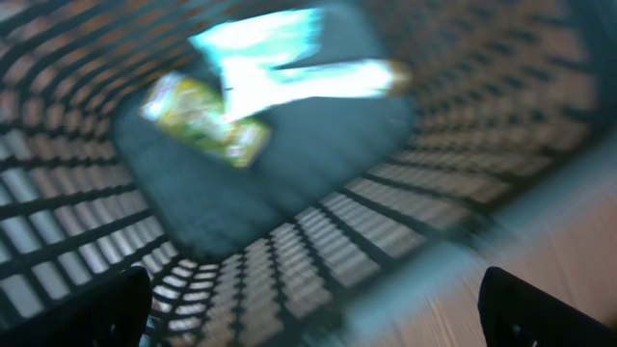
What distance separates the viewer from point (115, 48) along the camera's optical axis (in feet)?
0.953

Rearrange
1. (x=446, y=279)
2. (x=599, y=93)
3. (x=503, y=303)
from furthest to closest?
(x=599, y=93) > (x=446, y=279) > (x=503, y=303)

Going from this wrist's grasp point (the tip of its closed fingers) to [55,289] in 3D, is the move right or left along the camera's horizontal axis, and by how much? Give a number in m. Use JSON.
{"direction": "left", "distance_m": 0.168}

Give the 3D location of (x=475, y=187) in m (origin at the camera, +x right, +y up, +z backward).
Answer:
(0.123, -0.010, -0.232)

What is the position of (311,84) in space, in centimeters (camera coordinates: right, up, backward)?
(0.2, 11.9, -41.3)

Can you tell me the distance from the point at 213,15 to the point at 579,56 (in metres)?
0.323

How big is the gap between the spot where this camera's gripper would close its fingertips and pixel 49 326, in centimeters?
6.1

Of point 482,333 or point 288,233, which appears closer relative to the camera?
point 482,333

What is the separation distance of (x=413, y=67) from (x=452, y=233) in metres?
0.259

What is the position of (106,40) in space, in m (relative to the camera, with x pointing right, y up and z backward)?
(-0.182, 0.120, -0.276)

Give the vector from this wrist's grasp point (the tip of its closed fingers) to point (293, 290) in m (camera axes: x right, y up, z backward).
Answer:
(-0.011, -0.051, -0.134)

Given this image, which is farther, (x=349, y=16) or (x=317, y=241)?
(x=349, y=16)

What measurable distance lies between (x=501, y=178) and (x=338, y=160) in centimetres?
21.9

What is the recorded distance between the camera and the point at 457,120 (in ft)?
1.123

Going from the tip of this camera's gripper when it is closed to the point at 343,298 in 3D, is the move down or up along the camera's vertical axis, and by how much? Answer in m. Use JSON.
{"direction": "down", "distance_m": 0.042}

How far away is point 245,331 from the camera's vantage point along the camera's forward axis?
213 millimetres

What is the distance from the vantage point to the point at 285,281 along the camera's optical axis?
0.248m

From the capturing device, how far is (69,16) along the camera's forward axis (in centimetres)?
23.6

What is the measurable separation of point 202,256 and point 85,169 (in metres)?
0.164

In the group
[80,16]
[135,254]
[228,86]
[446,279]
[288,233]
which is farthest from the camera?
[228,86]

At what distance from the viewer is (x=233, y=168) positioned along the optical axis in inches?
15.85

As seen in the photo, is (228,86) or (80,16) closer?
(80,16)

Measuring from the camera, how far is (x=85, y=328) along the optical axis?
0.069m

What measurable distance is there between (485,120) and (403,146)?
0.128 metres

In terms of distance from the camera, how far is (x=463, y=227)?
19.5 cm

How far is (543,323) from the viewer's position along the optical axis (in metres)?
0.065
